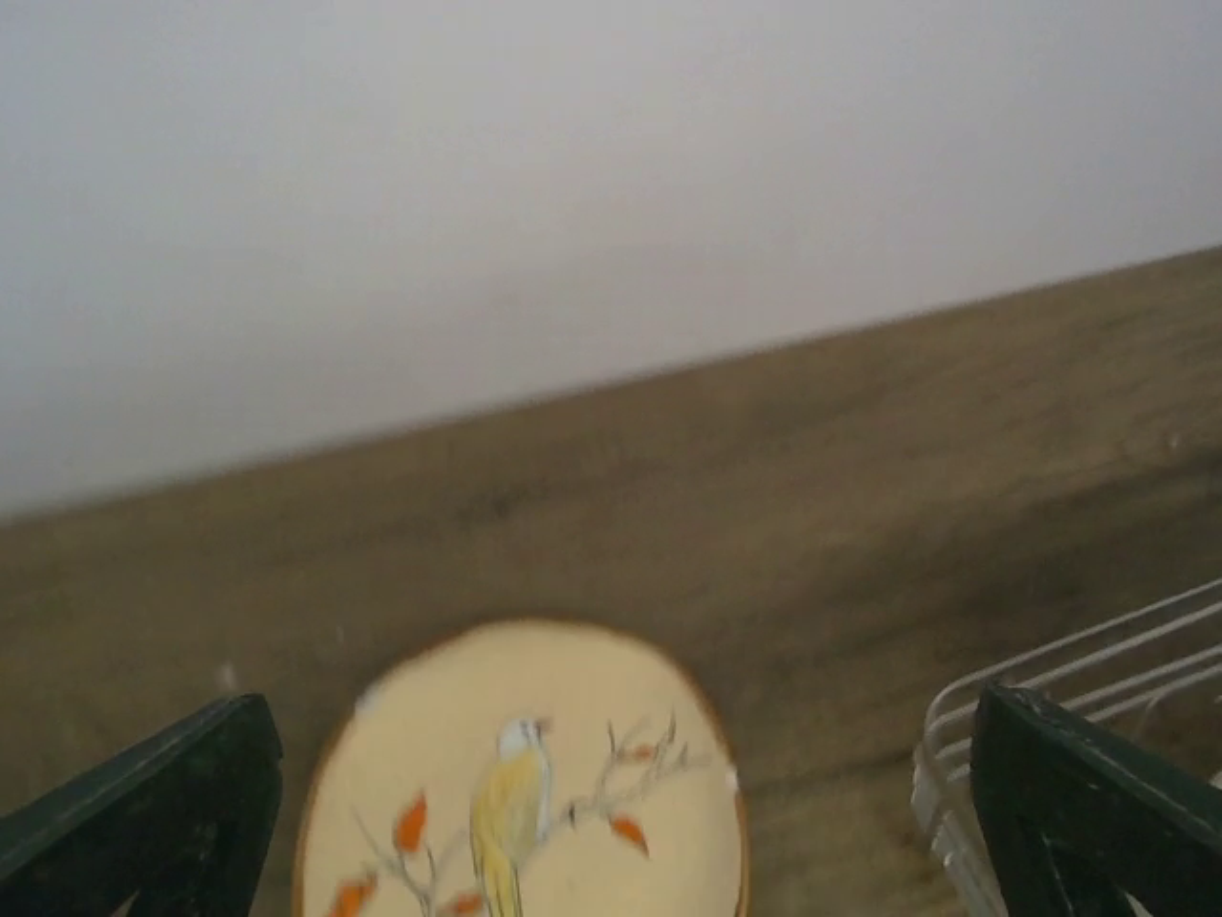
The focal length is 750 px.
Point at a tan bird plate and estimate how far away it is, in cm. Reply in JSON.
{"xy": [537, 768], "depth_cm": 35.5}
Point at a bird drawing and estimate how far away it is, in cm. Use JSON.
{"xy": [510, 801], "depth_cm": 34.6}
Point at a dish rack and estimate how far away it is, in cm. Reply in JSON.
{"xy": [1138, 673], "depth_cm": 37.6}
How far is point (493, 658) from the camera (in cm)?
38.3
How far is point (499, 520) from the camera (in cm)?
46.7
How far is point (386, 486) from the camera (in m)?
0.49
